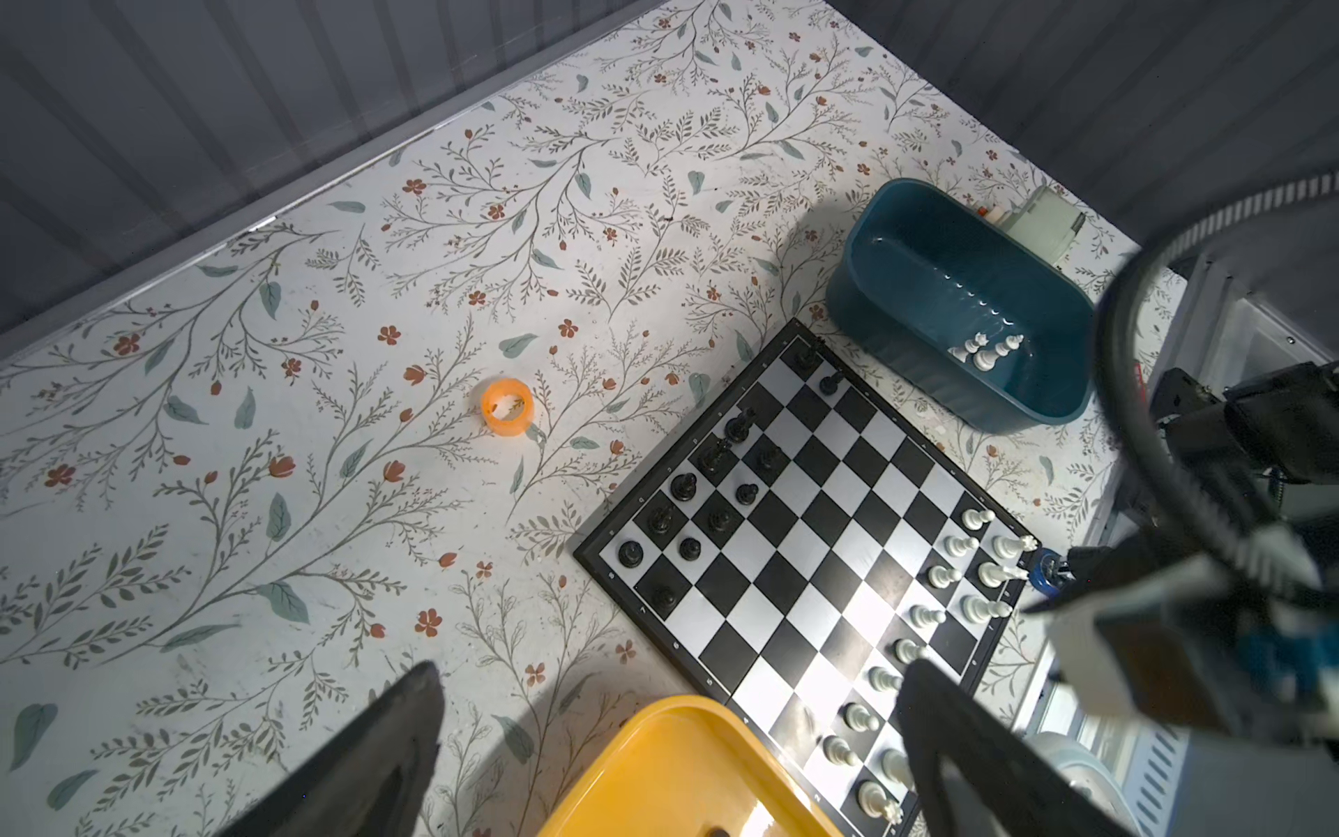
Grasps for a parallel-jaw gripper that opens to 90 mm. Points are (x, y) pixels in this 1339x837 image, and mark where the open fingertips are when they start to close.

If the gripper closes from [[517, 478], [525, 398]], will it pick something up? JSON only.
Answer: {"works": false, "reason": "finger_hits_object"}

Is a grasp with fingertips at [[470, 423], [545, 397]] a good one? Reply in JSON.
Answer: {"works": true}

